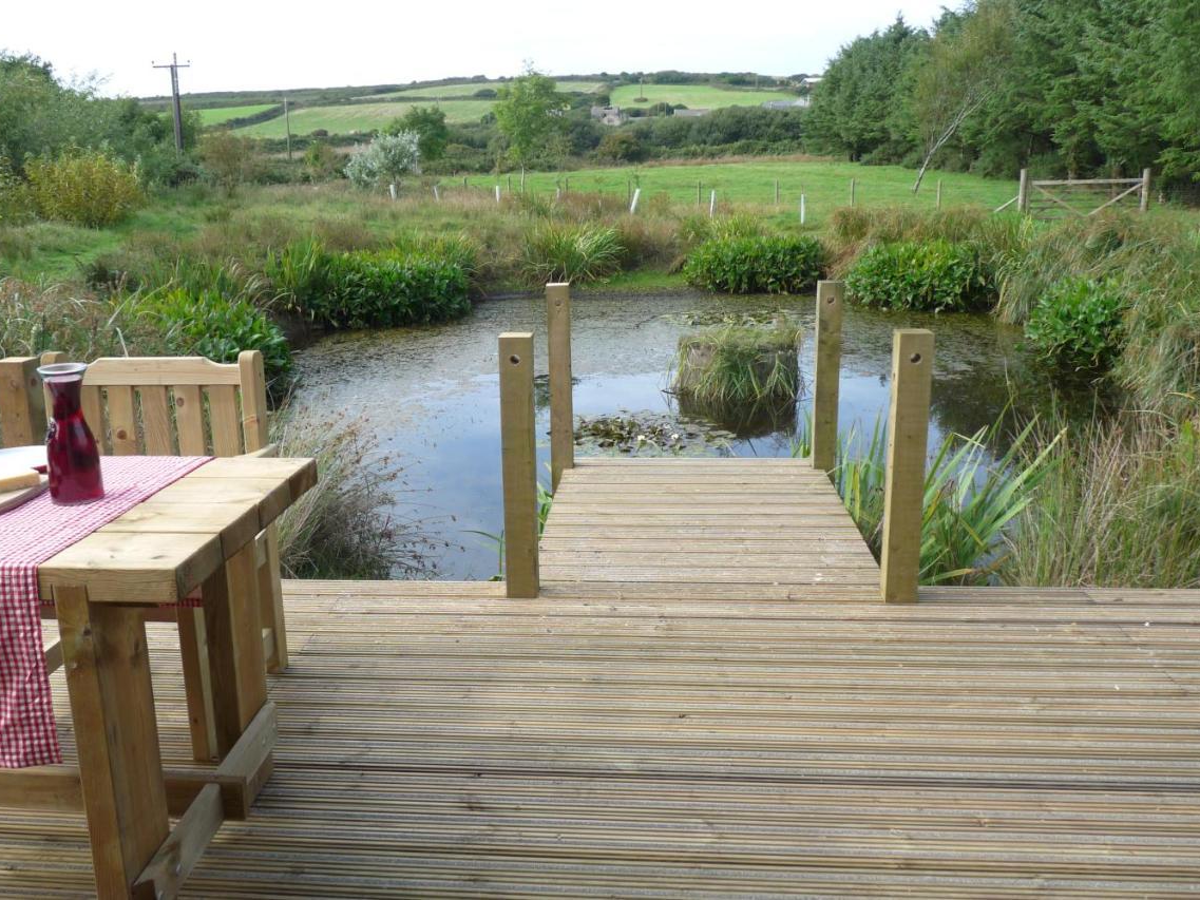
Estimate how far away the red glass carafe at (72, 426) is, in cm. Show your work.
Endpoints: (62, 362), (78, 504)
Actual span ≈ 26.4 cm
Apparent span = √((78 − 62)² + (504 − 362)²) = 143 px
Focal length ≈ 1070 px
Depth = focal length × actual span / apparent span = 1070 × 26.4 / 143 = 197.5 cm
